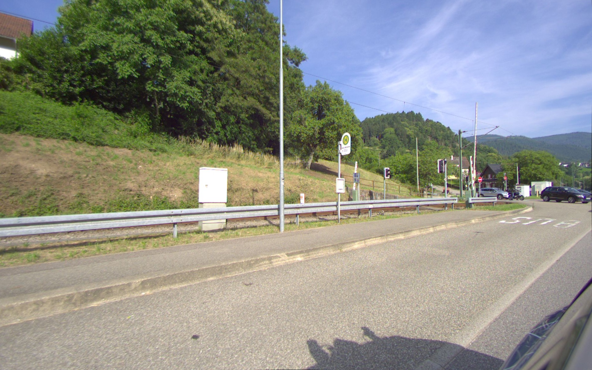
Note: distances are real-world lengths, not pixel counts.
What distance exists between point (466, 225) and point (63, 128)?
67.3ft

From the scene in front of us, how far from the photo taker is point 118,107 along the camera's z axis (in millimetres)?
22115

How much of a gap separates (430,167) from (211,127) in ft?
205

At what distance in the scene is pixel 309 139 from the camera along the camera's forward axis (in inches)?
1229

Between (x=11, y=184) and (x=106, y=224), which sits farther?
(x=11, y=184)

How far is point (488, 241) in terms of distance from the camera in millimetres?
8207

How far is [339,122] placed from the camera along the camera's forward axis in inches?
1116

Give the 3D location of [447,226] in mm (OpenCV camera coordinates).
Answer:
(5556, 1555, 10953)

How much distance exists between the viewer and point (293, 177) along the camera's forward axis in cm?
2327

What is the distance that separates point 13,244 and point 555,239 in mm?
13315

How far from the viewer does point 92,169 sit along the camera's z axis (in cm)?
1523

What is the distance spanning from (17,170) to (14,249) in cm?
1034

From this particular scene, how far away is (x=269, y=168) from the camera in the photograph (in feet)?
79.2

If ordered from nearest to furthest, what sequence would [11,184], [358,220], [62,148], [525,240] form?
[525,240] → [358,220] → [11,184] → [62,148]

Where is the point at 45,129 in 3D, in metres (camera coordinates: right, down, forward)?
(-13.00, -2.67, 16.17)

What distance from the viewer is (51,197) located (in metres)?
13.3

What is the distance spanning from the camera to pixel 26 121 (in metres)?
15.9

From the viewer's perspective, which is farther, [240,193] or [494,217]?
[240,193]

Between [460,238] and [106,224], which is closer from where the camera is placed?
[106,224]

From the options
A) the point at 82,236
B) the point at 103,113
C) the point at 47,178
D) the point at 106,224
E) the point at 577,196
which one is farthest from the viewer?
the point at 577,196

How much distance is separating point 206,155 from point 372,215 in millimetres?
12243

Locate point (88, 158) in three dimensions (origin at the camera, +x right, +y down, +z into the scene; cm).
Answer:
(-1042, -115, 1567)

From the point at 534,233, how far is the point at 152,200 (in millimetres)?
15808
